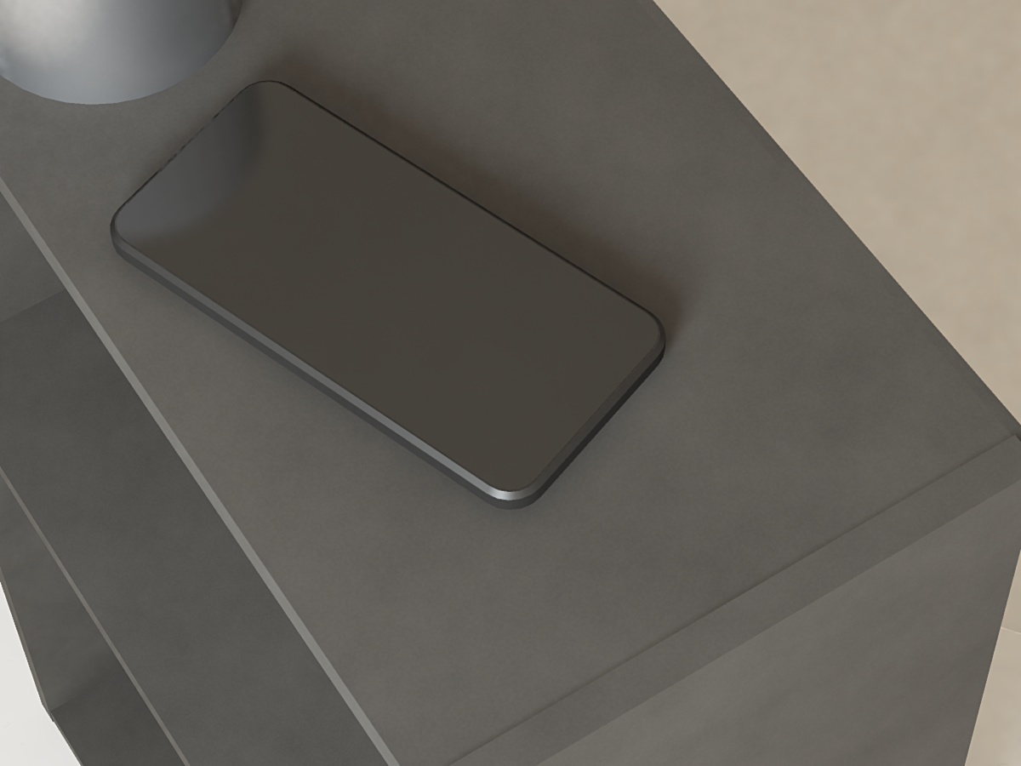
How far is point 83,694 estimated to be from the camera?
1.447 meters

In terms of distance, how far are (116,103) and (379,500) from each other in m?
0.153

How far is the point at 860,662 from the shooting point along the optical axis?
80.2cm

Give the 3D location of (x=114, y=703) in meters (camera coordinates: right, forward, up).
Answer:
(-0.194, 1.444, -0.157)

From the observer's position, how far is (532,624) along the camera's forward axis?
748mm

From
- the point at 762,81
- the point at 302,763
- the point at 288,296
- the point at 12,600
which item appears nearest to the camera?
the point at 288,296

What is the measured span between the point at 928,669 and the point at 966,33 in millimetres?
2089

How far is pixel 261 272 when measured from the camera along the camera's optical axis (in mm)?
798

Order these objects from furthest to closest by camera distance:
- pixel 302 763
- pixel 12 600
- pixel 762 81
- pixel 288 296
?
pixel 762 81 → pixel 12 600 → pixel 302 763 → pixel 288 296

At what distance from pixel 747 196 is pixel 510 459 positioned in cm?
11.1

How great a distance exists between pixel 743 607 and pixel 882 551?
0.040 metres

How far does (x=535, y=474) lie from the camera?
2.502 ft

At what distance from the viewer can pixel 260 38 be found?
853mm

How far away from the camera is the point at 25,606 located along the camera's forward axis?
4.449 feet

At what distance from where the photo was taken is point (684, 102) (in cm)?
83.7

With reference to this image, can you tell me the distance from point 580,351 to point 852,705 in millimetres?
132

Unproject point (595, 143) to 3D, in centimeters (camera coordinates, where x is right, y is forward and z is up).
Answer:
(2.4, 83.0, 6.7)

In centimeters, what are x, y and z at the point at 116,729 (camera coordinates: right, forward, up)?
(-19.2, 143.6, -16.9)

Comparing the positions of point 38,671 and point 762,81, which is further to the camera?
point 762,81

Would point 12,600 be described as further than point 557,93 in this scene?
Yes

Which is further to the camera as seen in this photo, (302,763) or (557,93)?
(302,763)

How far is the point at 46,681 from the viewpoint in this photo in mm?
1418

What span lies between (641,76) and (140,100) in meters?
0.143
